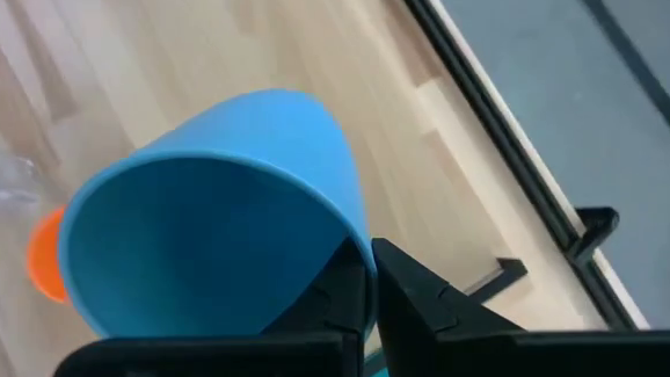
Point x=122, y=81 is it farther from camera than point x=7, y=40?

No.

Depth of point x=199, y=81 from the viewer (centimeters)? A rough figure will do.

30 centimetres.

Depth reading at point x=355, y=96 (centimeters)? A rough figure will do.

31 centimetres.

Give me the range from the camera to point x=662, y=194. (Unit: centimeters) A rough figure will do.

135 centimetres.

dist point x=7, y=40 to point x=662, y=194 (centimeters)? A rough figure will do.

183 centimetres.

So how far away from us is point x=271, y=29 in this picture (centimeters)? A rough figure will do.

31 centimetres.

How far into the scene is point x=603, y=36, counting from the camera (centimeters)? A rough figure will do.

142 centimetres.

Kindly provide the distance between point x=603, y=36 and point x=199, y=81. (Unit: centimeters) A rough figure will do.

167 centimetres.

